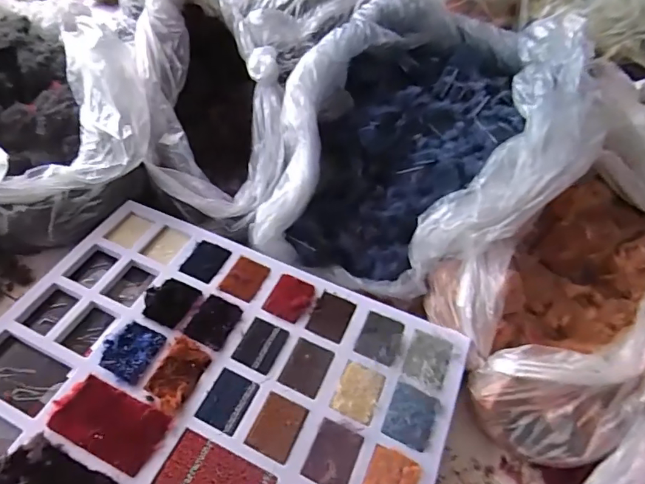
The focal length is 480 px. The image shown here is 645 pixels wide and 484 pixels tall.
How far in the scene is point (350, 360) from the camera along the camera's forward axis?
1.539ft

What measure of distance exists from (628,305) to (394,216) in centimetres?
26.2

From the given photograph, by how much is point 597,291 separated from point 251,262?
38.1 centimetres

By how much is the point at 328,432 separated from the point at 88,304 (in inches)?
10.70

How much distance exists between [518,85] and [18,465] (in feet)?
2.110

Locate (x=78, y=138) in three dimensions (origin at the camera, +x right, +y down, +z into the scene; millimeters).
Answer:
(-306, -128, 568)

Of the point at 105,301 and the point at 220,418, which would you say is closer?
the point at 220,418

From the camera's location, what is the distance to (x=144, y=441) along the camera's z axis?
379 mm

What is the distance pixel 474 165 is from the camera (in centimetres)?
56.5

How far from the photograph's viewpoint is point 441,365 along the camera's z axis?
0.477 metres

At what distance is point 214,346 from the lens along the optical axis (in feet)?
1.492

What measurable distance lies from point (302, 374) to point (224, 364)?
7.6 centimetres

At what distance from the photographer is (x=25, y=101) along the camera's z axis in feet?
1.974

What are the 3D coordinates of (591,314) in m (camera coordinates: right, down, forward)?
(0.281, 0.078, 0.534)

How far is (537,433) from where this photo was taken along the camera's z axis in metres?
0.450

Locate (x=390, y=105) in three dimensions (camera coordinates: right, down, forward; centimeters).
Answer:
(8.7, -18.1, 65.1)

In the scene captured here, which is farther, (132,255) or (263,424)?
(132,255)

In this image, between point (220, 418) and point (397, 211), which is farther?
point (397, 211)

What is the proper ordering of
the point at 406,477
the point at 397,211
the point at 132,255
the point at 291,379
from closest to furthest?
the point at 406,477, the point at 291,379, the point at 132,255, the point at 397,211

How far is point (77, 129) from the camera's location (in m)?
0.574

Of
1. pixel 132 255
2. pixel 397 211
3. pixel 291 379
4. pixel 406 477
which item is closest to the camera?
pixel 406 477

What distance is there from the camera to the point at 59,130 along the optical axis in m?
0.575

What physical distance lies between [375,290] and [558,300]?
194mm
